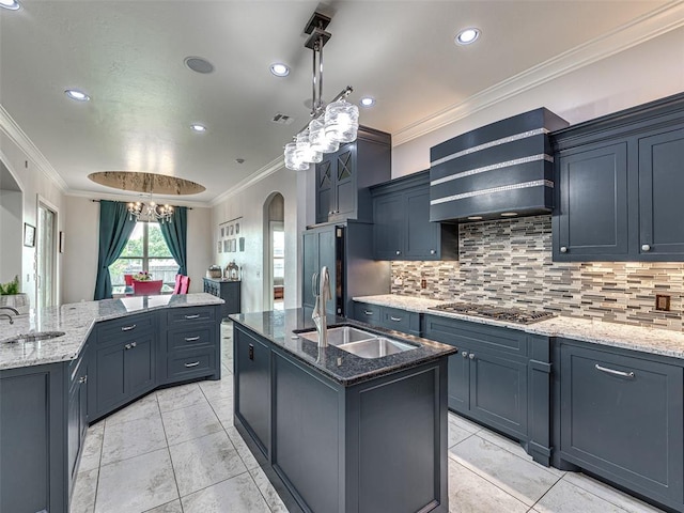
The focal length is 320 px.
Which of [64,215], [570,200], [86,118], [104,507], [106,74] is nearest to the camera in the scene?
[104,507]

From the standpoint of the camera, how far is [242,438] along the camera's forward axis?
2482mm

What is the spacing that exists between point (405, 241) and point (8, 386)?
10.6ft

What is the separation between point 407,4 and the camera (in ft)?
6.65

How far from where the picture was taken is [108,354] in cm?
274

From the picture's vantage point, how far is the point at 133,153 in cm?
491

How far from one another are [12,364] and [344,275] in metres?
2.84

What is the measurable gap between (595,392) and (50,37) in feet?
14.2

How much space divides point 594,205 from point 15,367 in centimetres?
338

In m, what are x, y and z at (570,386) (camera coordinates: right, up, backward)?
(1.45, -0.82, -2.06)

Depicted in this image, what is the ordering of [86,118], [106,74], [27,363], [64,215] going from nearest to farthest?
[27,363] → [106,74] → [86,118] → [64,215]

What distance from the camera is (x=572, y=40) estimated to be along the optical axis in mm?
2363

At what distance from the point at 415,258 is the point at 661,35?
2.44 metres

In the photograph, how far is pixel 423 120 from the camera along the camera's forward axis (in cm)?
373

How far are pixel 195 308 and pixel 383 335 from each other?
8.08 feet

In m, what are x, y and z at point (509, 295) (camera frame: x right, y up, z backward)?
(1.55, -0.36, -3.01)

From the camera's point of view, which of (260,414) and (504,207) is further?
(504,207)

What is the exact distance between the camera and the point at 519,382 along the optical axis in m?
2.29

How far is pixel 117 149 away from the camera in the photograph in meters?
4.71

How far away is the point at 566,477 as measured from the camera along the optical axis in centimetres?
203

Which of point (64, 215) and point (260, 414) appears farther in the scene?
point (64, 215)

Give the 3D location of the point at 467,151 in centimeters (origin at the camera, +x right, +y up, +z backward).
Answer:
(109, 91, -280)

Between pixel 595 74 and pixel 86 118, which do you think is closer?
pixel 595 74
